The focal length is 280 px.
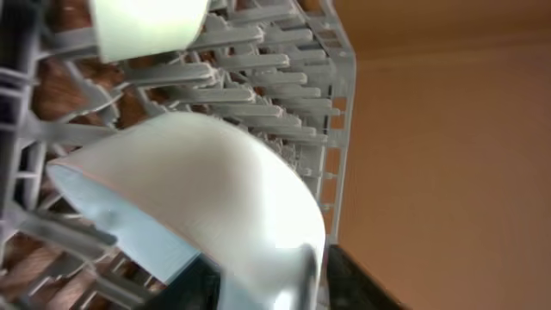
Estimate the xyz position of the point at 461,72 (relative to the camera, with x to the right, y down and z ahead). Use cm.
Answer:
(37.9, -16.4, 55.7)

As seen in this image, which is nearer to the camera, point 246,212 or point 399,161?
point 246,212

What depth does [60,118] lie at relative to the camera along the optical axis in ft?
0.574

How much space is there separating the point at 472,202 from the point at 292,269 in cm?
56.4

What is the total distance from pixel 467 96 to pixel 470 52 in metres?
0.089

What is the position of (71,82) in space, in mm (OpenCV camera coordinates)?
(-128, -46, 176)

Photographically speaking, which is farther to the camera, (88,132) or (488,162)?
(488,162)

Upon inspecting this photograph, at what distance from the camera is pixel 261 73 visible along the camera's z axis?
1.173 feet

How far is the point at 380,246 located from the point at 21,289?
1.852ft

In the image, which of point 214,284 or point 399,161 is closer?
point 214,284

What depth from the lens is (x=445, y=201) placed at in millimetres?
536

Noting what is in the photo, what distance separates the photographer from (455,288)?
51.9cm

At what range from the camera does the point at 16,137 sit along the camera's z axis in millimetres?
156

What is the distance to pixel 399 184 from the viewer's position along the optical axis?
22.75 inches

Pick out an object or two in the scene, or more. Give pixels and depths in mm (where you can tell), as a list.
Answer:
- dishwasher rack [284, 113]
- pale blue bowl [198, 181]: 87 mm
- pale green bowl [146, 26]

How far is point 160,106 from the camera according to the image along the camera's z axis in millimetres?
234

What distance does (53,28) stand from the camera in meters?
0.168

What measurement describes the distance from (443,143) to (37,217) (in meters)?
0.622
